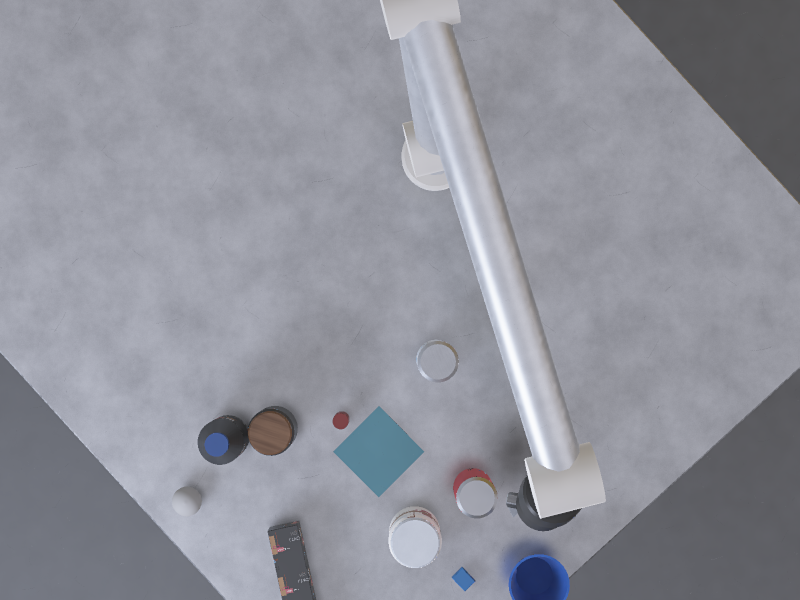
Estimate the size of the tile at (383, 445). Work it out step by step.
True span ≈ 8.6 cm
Opposite edges: (356, 474), (401, 428)
Span in the image = √((401 - 356)² + (474 - 428)²) = 64 px
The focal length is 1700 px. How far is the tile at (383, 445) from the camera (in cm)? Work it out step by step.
Distance from the camera = focal length × true span / span in the image = 1700 × 8.6 / 64 = 228.4 cm
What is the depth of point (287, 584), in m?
2.255
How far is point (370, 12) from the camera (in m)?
2.309
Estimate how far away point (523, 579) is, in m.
2.297
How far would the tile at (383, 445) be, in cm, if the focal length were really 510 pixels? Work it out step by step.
Distance from the camera = focal length × true span / span in the image = 510 × 8.6 / 64 = 68.5 cm
